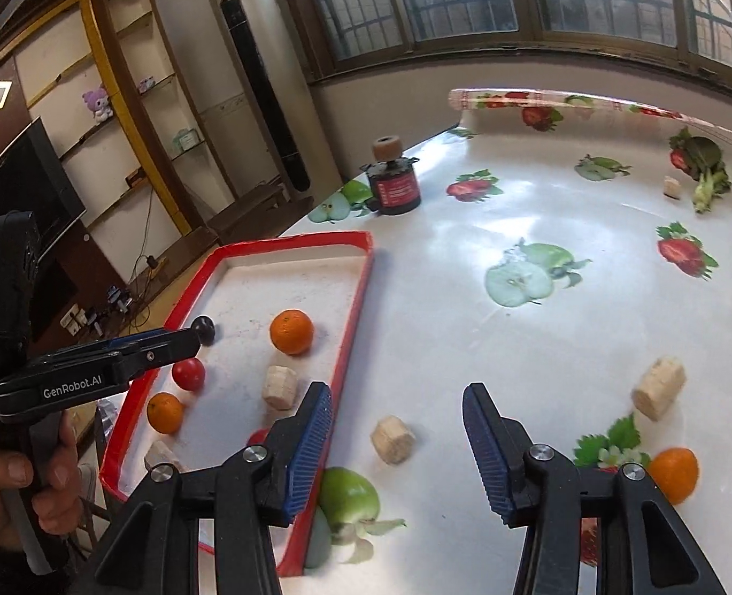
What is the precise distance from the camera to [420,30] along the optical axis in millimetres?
1278

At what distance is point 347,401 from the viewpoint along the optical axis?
0.751 ft

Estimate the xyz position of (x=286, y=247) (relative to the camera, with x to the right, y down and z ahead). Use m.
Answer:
(-0.089, -0.056, 0.359)

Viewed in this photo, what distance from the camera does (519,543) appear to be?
0.125m

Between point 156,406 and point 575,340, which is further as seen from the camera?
point 156,406

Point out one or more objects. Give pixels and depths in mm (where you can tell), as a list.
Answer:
- red-rimmed white tray [357, 301]: 267 mm
- cork lid [387, 149]: 342 mm
- green apple [348, 496]: 177 mm
- beige chunk [393, 440]: 173 mm
- orange [673, 475]
- red tomato [189, 373]: 254 mm

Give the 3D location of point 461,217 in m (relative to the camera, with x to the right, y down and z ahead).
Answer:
(0.105, -0.090, 0.348)

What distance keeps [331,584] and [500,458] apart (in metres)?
0.151

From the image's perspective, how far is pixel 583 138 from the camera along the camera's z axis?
40.4cm

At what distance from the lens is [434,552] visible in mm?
137

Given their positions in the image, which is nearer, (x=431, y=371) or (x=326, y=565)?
(x=326, y=565)

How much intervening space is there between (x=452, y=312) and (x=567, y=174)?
0.929 ft

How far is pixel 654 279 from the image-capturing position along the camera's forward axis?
20.4cm

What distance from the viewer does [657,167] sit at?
314 millimetres

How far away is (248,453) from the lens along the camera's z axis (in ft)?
0.253

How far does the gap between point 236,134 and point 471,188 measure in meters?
2.045

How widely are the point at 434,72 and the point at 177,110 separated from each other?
4.946ft

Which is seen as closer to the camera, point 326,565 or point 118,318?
point 326,565
